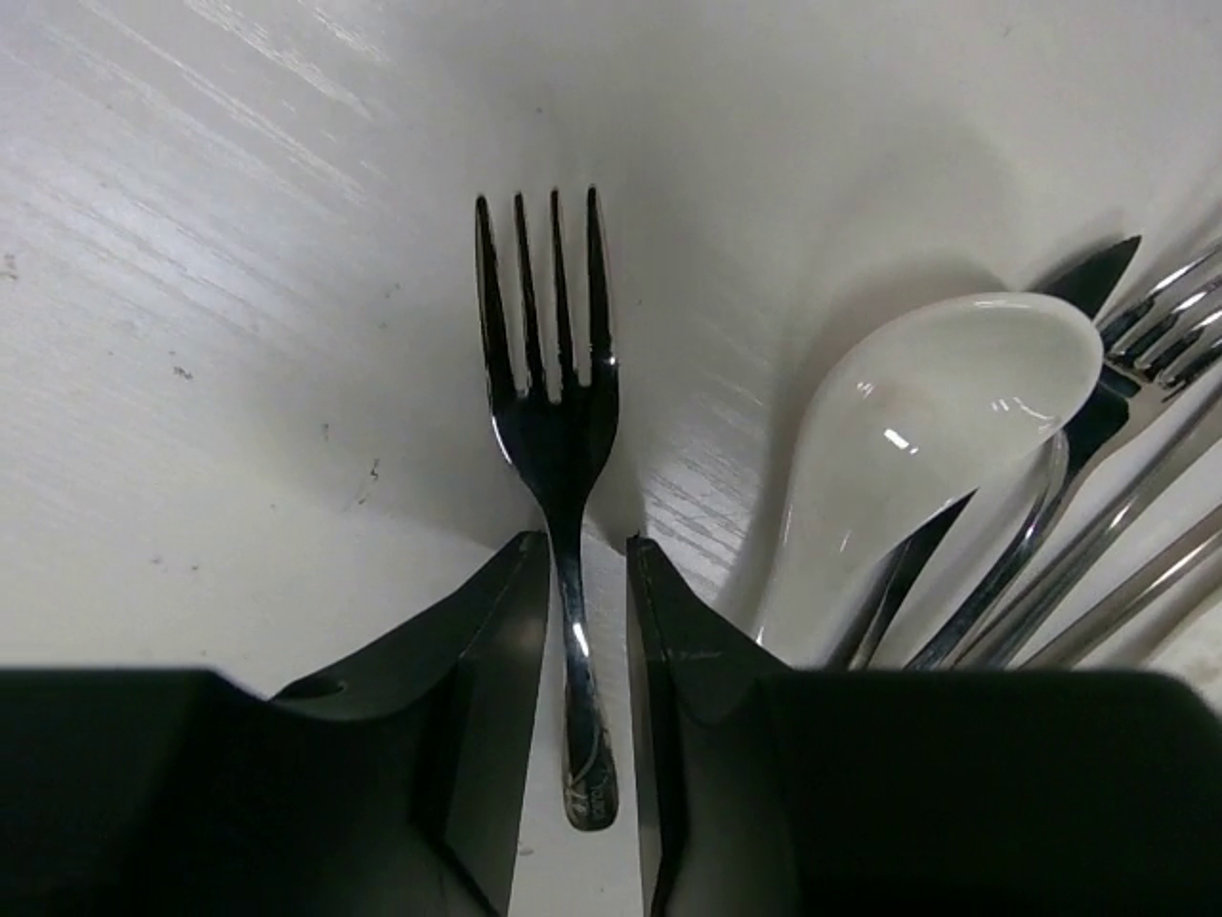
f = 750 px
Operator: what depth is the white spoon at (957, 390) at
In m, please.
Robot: About 0.12 m
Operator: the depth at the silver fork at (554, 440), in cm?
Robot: About 14 cm
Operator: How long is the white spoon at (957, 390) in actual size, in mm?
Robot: About 70 mm
